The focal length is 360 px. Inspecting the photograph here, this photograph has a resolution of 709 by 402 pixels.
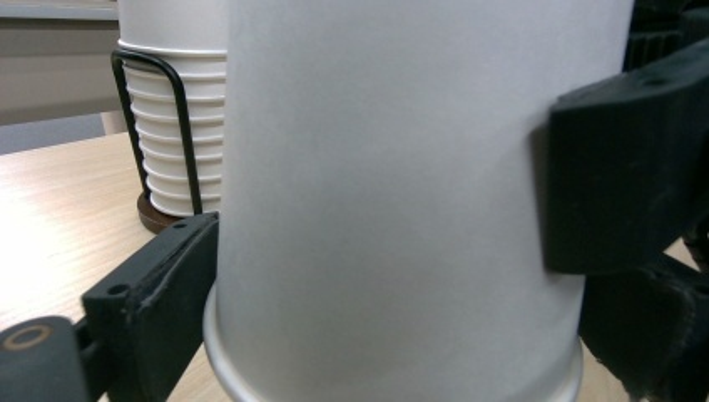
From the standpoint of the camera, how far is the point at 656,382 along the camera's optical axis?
0.209ft

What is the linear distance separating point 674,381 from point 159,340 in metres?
0.09

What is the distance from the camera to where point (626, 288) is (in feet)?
0.22

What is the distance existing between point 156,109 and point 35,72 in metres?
1.39

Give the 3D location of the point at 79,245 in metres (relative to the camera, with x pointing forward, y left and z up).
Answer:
(0.255, 0.195, -0.031)

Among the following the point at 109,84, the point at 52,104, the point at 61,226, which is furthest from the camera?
the point at 109,84

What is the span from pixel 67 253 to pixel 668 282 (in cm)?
31.2

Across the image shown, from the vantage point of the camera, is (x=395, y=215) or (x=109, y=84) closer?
(x=395, y=215)

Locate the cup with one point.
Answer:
(393, 191)

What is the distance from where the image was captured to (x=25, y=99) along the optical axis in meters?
1.21

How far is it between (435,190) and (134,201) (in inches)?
12.83

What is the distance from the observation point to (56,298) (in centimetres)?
21.2

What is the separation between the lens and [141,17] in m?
0.22

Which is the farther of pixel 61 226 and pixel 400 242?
pixel 61 226

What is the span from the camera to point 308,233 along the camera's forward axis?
0.06m

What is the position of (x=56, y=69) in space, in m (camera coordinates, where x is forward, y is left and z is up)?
(1.235, 1.025, 0.453)

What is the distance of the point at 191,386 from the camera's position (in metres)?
0.17

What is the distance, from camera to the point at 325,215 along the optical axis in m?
0.06
